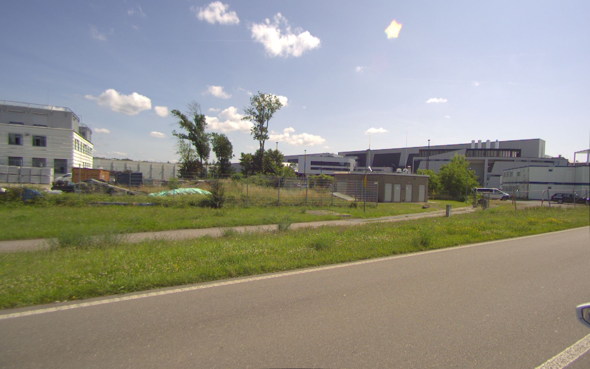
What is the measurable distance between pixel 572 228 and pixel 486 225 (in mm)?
4167

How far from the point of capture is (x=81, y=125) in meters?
70.7

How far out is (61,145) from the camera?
53.4 metres

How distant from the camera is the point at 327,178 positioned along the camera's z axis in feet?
115

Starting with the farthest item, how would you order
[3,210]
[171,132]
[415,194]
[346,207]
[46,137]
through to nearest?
[171,132] > [46,137] > [415,194] > [346,207] > [3,210]

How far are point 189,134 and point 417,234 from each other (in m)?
69.3

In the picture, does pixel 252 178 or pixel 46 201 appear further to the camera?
pixel 252 178

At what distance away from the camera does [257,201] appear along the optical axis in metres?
23.0

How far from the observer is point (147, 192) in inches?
928

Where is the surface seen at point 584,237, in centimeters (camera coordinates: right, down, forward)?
(911, 154, 959)

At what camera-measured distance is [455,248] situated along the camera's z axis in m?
7.48

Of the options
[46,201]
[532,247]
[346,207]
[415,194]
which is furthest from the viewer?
[415,194]

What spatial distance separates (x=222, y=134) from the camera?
74.7 metres

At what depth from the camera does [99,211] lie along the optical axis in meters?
15.5

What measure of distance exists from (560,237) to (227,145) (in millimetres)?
72631

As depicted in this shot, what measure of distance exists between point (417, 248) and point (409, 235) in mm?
821

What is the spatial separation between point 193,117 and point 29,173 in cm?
3268

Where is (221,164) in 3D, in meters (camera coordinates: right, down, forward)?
(-19.06, -5.37, 75.76)

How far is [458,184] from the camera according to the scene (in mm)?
47812

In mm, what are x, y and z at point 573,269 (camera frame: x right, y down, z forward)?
(5339, 1530, 5848)

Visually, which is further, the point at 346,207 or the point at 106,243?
the point at 346,207

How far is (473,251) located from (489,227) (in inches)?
140

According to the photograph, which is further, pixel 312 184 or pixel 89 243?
pixel 312 184
